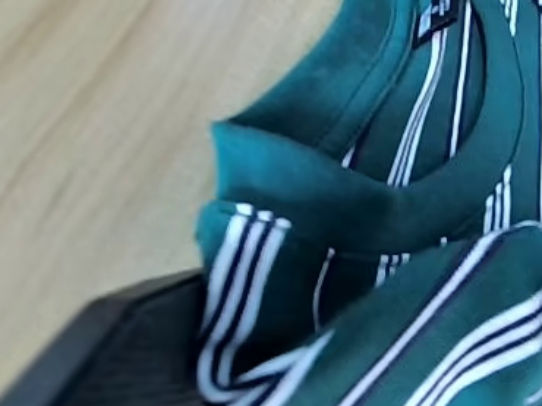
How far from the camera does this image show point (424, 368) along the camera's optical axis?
0.092 meters

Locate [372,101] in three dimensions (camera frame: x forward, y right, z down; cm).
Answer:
(14.4, 3.3, -3.3)

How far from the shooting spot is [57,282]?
10.3 centimetres

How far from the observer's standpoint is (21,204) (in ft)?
0.352

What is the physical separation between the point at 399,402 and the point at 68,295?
75 millimetres

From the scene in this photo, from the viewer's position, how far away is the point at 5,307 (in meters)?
0.099

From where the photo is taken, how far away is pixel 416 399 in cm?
9.2

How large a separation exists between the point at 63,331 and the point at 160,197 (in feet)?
0.166

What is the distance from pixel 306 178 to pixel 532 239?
0.056m

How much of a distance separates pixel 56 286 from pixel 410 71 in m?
0.124

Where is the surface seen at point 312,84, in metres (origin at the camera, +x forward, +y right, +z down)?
(0.141, 0.013, -0.036)

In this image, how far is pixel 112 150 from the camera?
118 mm

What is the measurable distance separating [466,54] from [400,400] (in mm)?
133

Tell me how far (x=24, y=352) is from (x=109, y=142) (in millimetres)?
51

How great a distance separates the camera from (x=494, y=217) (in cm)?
14.2

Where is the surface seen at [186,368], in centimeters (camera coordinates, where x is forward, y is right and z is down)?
(8.2, -1.5, 3.0)

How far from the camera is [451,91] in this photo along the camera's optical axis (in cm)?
15.6

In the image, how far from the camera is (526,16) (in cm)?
19.1

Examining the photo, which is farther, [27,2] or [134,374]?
[27,2]

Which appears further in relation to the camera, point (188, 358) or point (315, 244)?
point (315, 244)

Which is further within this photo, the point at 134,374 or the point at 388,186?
the point at 388,186
